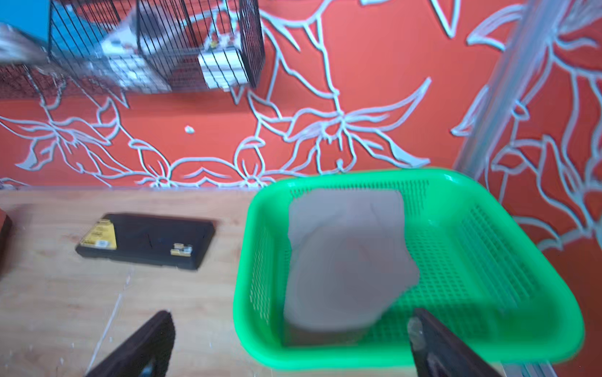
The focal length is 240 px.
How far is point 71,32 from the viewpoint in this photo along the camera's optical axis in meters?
0.296

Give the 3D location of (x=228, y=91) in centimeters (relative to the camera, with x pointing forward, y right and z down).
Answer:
(48.4, -14.7, -18.2)

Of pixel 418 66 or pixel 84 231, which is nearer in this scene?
pixel 418 66

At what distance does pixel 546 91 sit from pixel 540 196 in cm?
13.3

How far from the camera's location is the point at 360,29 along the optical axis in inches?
15.74

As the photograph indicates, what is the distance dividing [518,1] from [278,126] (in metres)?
0.421

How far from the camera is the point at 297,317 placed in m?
0.351

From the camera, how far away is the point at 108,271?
0.439m

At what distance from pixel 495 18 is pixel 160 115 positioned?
637 millimetres

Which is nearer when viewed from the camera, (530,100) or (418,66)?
(530,100)

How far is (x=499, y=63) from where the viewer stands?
410 mm

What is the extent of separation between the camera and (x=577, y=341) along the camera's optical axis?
0.247 metres

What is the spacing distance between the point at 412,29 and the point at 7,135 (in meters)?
0.916

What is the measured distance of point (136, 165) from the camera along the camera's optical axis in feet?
1.997

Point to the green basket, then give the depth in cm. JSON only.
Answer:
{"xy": [498, 211], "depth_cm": 37.6}

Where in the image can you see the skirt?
(344, 264)

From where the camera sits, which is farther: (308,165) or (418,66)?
(308,165)

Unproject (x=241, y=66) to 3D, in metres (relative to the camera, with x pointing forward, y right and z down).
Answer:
(0.301, -0.075, -0.142)

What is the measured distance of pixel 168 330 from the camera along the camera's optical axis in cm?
8.7
